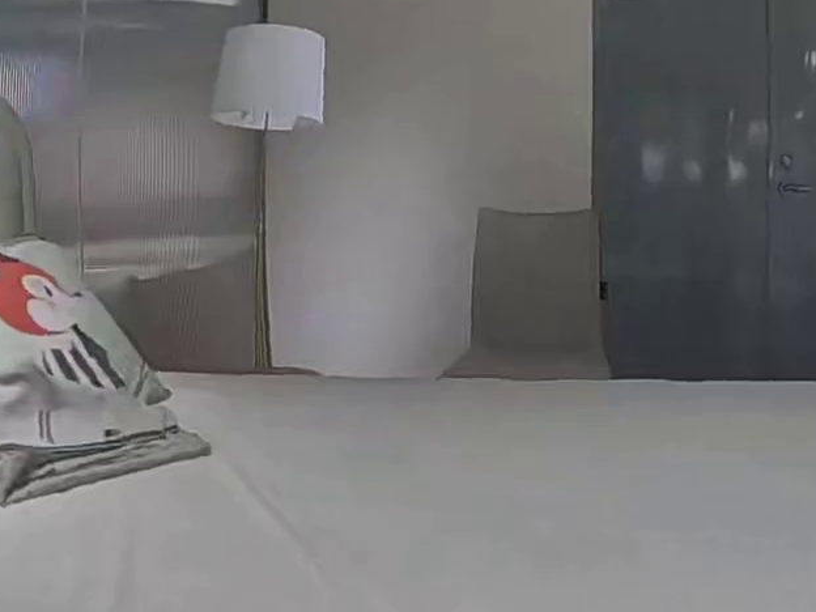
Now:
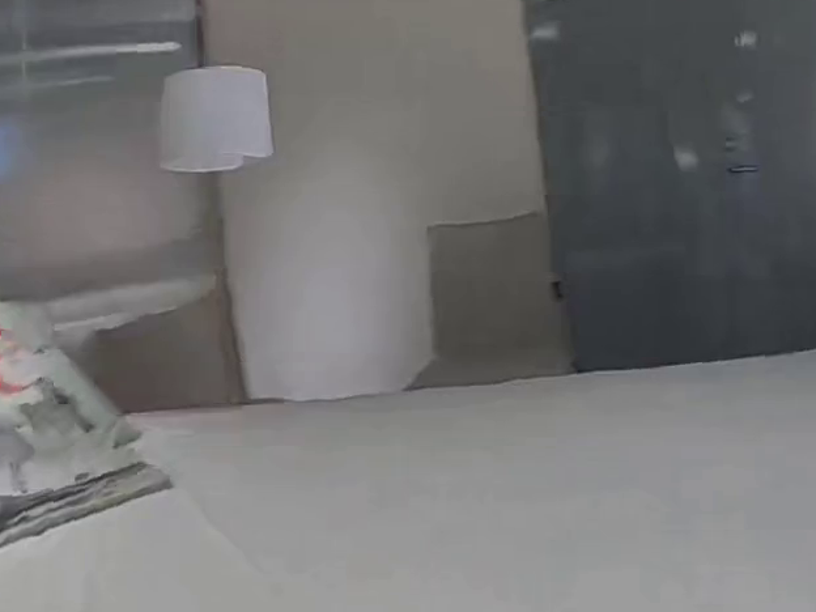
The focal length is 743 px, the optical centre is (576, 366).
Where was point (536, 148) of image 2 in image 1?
[593, 144]
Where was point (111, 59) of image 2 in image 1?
[172, 6]
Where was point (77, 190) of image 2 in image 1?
[126, 133]
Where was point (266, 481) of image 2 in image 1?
[309, 458]
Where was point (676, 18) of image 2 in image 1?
[747, 30]
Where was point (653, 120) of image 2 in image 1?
[712, 130]
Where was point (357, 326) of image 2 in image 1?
[392, 302]
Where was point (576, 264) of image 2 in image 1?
[619, 265]
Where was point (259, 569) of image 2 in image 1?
[309, 556]
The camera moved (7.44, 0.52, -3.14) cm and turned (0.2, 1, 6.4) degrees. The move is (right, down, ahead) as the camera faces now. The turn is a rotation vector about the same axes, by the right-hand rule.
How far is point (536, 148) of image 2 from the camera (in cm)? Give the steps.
In image 1: (593, 144)
Lens distortion: small
With the camera's turn undone = (593, 144) rotated by (-0.2, -1, -6.4) degrees = (555, 147)
Disparity in x = 555 - 536 = 19 px
Pixels from centre = 555 - 576 = -21 px
Depth = (focal length * move right - pixels from centre * move ahead) / disparity = (743 * 7.44 - (-21) * (-3.14)) / 19 = (5527.92 - 65.94) / 19 = 5461.98 / 19 = 287.5 cm
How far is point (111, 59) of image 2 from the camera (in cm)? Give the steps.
In image 1: (172, 6)
Lens distortion: too large to triangulate
Depth ≈ 209.5 cm
